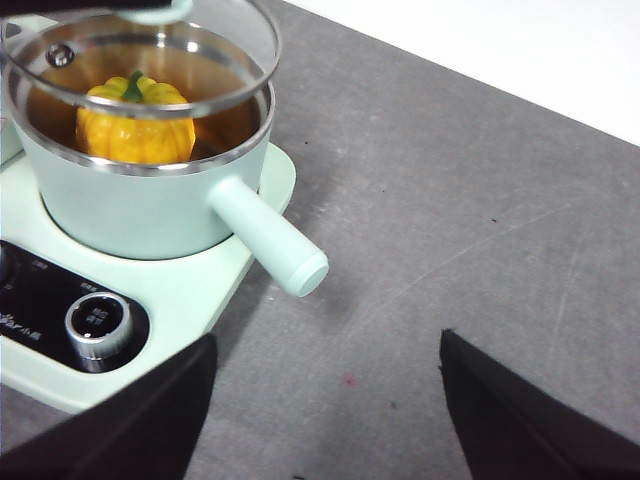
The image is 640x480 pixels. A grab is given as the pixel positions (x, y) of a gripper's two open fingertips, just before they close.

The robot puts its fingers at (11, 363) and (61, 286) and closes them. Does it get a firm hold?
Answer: No

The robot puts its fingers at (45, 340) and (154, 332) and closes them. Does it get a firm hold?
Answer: Yes

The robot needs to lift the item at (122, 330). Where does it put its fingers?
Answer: [[49, 348], [151, 316]]

